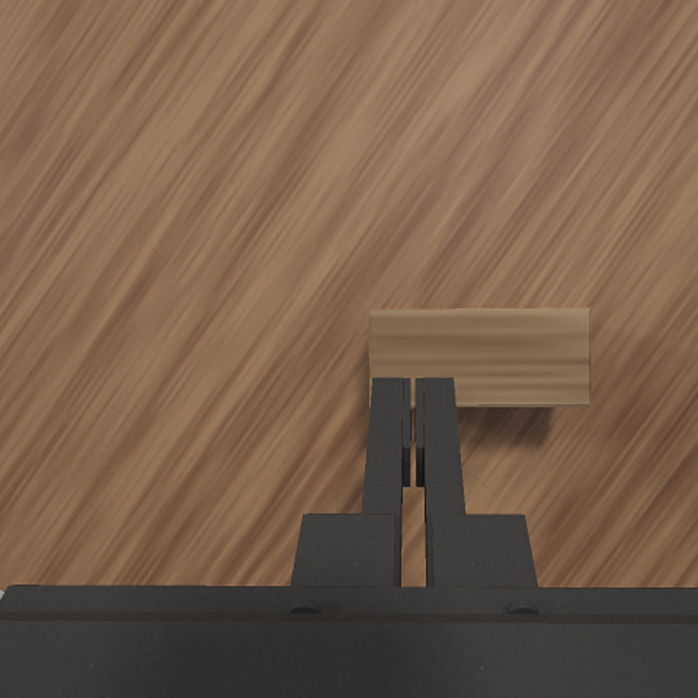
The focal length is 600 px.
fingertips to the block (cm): 4.4
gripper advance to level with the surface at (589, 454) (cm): 4.9
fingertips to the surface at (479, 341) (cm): 4.4
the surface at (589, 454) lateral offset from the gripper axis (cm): 7.0 right
